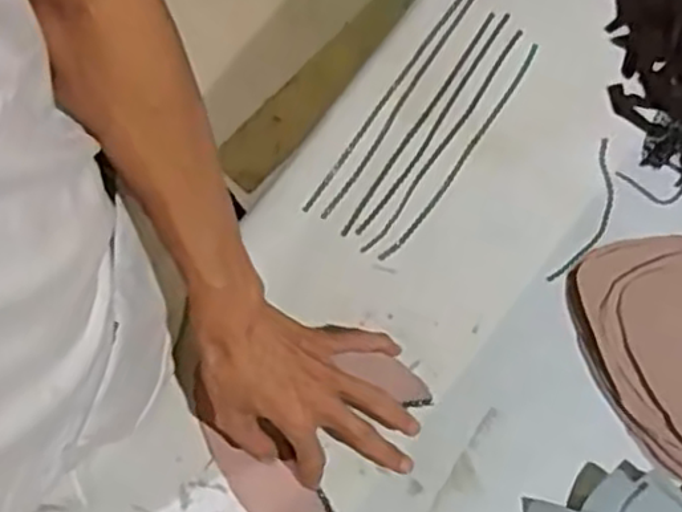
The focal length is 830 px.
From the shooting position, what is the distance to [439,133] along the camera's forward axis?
0.709 m

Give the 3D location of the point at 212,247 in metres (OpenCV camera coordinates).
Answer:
(-0.076, -0.005, 0.493)

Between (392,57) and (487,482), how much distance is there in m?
0.364

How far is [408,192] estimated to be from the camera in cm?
69.8

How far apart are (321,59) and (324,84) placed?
66 mm

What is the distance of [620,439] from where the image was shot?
65.2 cm

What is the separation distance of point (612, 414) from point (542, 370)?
65mm

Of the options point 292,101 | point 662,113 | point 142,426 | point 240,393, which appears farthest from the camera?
point 292,101

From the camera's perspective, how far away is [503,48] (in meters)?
0.722

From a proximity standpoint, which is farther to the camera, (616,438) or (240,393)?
(616,438)

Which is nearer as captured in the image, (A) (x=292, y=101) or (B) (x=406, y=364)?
(B) (x=406, y=364)

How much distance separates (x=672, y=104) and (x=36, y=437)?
57.4cm

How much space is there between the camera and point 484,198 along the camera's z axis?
0.697 meters

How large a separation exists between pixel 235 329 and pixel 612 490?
317 millimetres

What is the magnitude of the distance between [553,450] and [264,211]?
30.1cm

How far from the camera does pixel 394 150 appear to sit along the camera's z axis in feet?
2.309

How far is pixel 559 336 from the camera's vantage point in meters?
0.669

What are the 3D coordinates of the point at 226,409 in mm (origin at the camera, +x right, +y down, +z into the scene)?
(-80, 107, 572)

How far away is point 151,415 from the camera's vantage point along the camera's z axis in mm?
644

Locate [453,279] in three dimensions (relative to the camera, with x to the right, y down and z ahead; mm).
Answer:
(92, 19, 678)

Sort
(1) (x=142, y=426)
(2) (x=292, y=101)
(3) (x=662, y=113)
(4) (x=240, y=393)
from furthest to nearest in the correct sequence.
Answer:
(2) (x=292, y=101), (3) (x=662, y=113), (1) (x=142, y=426), (4) (x=240, y=393)

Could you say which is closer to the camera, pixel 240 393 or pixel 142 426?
pixel 240 393

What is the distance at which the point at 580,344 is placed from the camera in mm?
668
